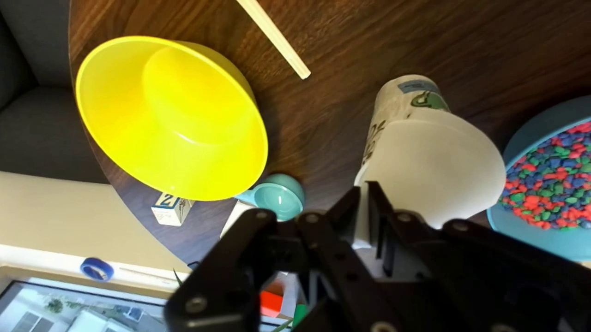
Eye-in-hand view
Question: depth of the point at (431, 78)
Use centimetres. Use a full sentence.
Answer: The range from the camera to the point at (431, 78) is 30.1 centimetres.

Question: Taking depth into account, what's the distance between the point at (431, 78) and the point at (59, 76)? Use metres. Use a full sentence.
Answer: The vector from the point at (431, 78) to the point at (59, 76) has a length of 1.315 metres.

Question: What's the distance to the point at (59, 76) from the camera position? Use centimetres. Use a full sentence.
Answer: The camera sees the point at (59, 76) at a depth of 118.0 centimetres.

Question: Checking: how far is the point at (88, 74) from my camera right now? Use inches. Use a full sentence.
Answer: The estimated depth of the point at (88, 74) from the camera is 11.2 inches.

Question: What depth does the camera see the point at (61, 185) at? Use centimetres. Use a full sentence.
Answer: The point at (61, 185) sits 126.1 centimetres from the camera.

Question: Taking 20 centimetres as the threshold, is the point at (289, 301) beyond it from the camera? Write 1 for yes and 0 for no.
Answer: 0

